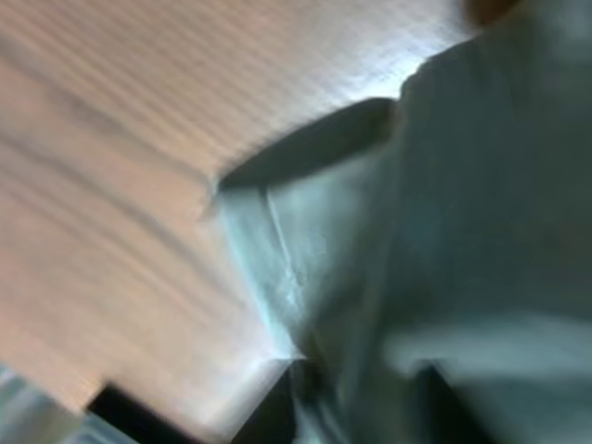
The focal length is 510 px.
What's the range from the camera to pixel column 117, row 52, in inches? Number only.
8.7
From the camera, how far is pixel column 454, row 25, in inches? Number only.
6.2
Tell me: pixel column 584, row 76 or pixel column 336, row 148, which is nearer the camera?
pixel column 584, row 76
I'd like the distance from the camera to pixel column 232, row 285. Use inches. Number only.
10.3
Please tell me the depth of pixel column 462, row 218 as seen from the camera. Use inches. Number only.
6.8
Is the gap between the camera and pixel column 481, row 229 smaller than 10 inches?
Yes.
